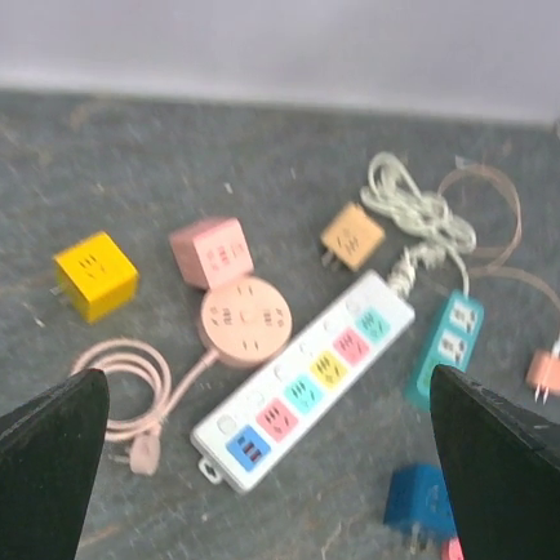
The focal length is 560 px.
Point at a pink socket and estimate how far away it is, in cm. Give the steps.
Location: (244, 325)
Endpoints: (202, 340), (287, 305)
Apparent span = sqrt((287 - 202)^2 + (340 - 305)^2) = 92 px
Real span ≈ 10.4 cm
Depth = focal length * real span / apparent span = 560 * 10.4 / 92 = 63.3 cm
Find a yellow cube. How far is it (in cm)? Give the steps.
Location: (96, 271)
Endpoints: (77, 245), (116, 307)
Apparent span = sqrt((116 - 77)^2 + (307 - 245)^2) = 73 px
Real span ≈ 7.4 cm
Depth = focal length * real span / apparent span = 560 * 7.4 / 73 = 56.8 cm
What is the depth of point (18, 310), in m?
0.569
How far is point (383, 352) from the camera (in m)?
0.671
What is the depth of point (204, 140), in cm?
73.8
